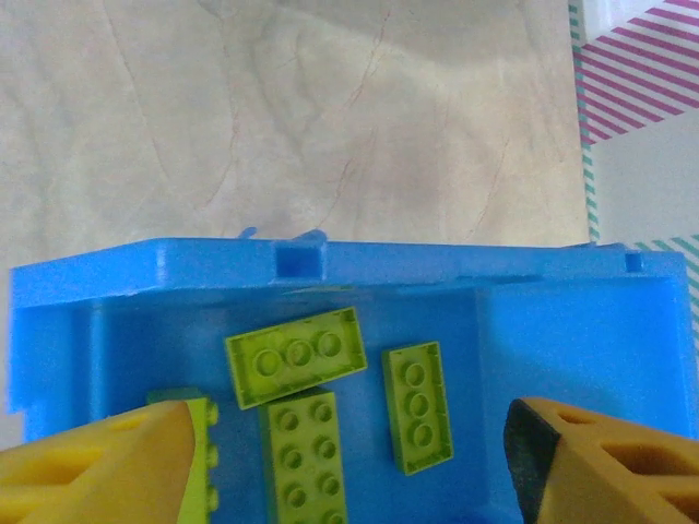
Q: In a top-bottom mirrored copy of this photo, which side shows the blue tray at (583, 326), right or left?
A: right
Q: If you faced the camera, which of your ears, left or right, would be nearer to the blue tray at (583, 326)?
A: left
